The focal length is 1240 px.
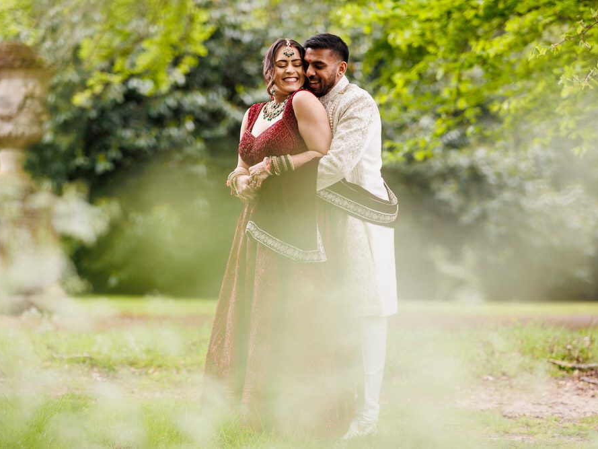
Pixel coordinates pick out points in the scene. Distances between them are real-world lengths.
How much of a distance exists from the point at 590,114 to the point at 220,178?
1093 centimetres

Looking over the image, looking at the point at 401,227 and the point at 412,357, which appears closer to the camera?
the point at 412,357

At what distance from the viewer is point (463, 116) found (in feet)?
45.8

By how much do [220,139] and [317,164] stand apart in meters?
17.1

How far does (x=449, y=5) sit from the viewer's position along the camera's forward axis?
1118 centimetres

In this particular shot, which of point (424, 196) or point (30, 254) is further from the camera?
point (424, 196)

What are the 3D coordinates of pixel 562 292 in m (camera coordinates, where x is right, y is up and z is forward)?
(6.53, -1.68, 30.61)

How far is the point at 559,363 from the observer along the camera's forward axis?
10.2m

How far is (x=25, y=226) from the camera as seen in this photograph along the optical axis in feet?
45.7

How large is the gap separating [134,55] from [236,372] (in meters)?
14.7

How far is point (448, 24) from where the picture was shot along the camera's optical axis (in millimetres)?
11894

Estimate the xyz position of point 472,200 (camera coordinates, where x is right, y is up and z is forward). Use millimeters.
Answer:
(3554, 482, 25321)

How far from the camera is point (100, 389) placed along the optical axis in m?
8.52

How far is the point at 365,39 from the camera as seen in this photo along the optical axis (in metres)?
22.5

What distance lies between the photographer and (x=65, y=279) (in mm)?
23333

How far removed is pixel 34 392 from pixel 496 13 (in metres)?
6.04

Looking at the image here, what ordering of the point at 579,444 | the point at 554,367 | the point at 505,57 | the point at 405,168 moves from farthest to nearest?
1. the point at 405,168
2. the point at 505,57
3. the point at 554,367
4. the point at 579,444

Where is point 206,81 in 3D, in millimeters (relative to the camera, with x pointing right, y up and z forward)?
(-1731, 2691, 23215)

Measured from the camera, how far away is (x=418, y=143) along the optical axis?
15238 mm

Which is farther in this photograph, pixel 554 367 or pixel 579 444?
pixel 554 367

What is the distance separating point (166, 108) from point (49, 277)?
7.99 metres

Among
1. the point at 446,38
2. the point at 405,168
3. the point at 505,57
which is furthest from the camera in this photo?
the point at 405,168

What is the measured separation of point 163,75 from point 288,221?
12.2 metres
